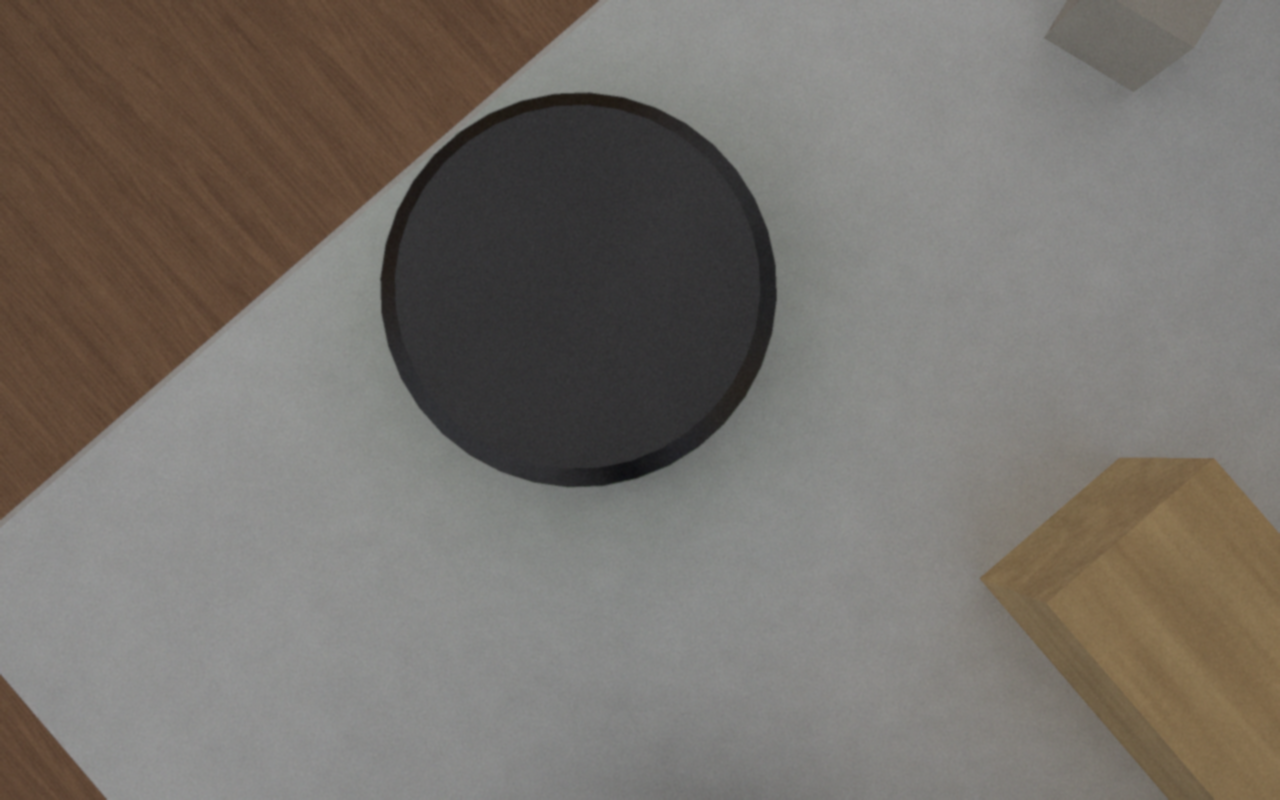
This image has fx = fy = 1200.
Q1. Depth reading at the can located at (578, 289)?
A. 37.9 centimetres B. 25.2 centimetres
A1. B.

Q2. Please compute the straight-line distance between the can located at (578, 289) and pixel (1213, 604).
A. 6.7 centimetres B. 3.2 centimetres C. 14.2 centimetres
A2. C.

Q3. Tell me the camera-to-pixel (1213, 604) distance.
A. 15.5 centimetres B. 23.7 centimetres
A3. B.

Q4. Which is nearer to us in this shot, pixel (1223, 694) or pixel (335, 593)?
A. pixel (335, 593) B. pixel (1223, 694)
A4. B.

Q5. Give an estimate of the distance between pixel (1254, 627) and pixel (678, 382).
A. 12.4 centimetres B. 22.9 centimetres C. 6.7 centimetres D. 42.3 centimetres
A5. A.

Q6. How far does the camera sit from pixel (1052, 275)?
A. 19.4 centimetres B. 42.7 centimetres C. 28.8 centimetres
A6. C.

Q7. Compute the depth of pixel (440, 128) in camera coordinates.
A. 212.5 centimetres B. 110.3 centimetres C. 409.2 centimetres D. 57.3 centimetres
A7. B.

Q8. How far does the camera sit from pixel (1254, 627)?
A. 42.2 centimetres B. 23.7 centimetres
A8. B.

